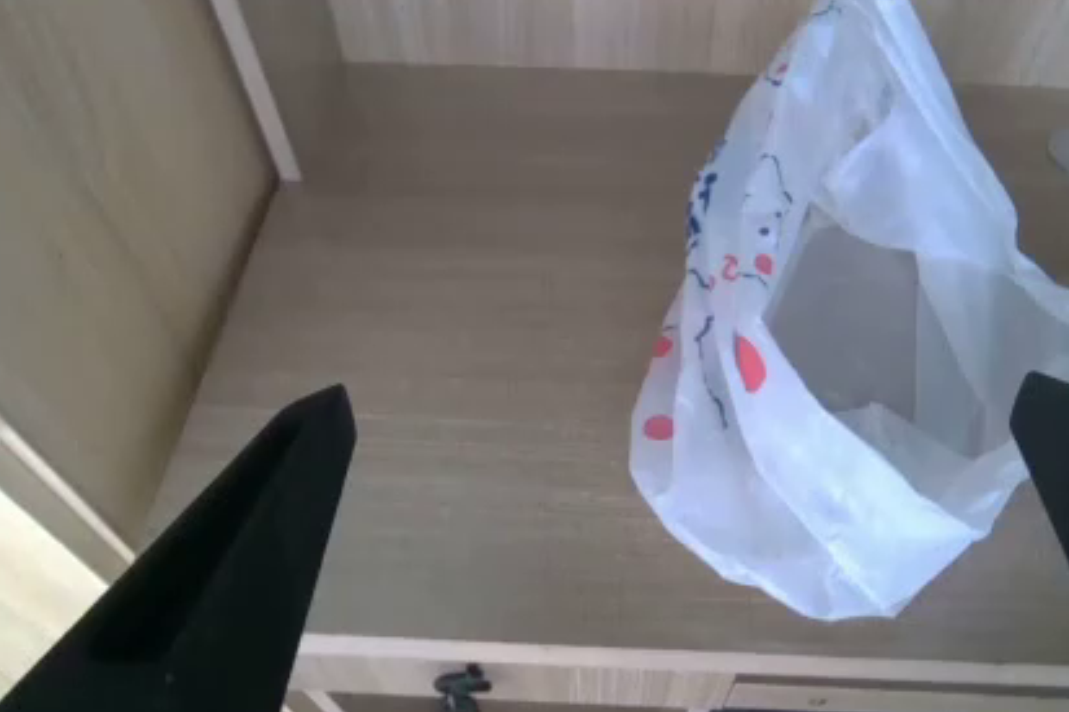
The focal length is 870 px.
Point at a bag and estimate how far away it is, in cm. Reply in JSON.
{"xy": [868, 314], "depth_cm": 52.3}
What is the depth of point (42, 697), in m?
0.075
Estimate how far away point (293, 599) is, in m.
0.106
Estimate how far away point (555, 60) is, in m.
0.665
